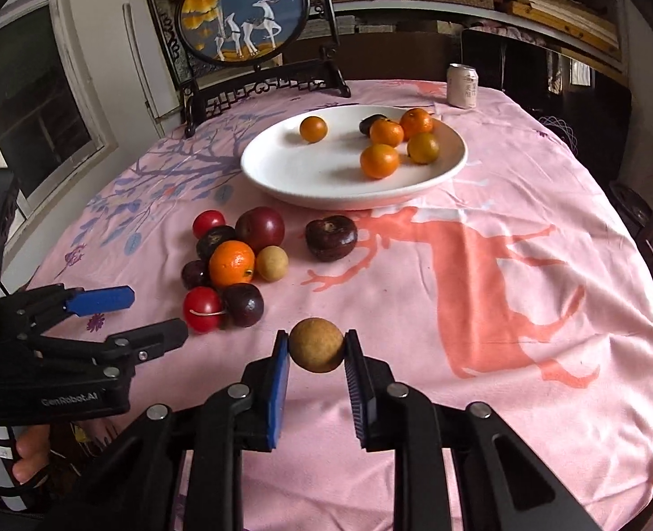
Estimate how far the spot at (398,90) lies from the drink can at pixel (461,85) in the physical scene. Answer: 7.1 inches
Along the viewing direction, how far away is the drink can at pixel (461,85)? Answer: 15.9 inches
Give me the depth of the white plate at pixel (295,174). Answer: 11.7 inches
Need to know if the spot at (496,294) is further from the camera than the small brown longan at pixel (316,344). (yes/no) Answer: Yes
how far between the small brown longan at pixel (316,344) and the white plate at pixel (295,174) Answer: 9.3 inches
From the camera's point of view, which is nearer: the spot at (517,339) or the spot at (498,381)? Answer: The spot at (498,381)
